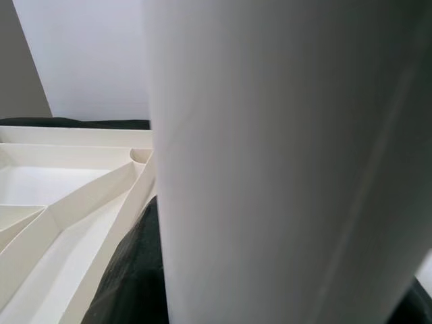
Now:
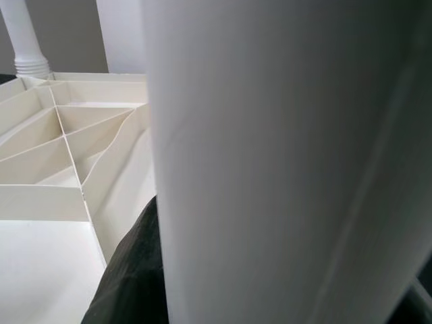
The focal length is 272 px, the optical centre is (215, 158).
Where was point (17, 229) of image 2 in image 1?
out of view
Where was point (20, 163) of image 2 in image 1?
out of view
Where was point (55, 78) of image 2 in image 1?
out of view
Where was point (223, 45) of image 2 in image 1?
out of view
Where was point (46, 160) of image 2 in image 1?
out of view
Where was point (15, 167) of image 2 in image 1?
out of view
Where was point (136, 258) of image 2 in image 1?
on the gripper
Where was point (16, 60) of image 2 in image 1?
out of view
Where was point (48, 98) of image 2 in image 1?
out of view
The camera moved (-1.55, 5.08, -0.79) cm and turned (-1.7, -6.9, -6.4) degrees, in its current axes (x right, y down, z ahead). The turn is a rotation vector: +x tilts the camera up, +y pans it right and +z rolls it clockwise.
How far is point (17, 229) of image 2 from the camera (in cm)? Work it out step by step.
Same point in image 1: out of view, so can't triangulate
Depth ~ 20.8 cm
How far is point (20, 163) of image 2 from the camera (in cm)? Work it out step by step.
Same point in image 1: out of view, so can't triangulate
Depth ~ 23.0 cm
